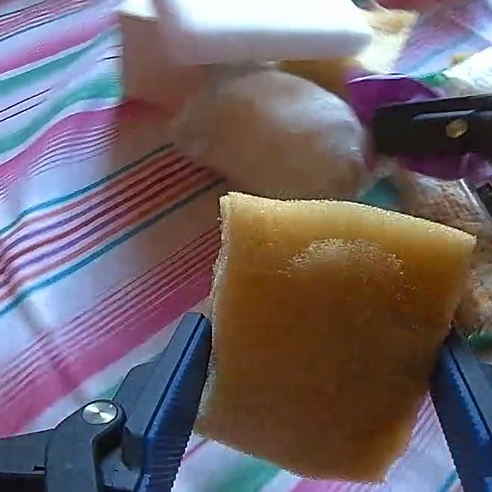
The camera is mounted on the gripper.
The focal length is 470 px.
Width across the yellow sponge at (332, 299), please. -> Approx. 5.3 centimetres.
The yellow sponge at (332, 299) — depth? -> Approx. 10.2 centimetres.
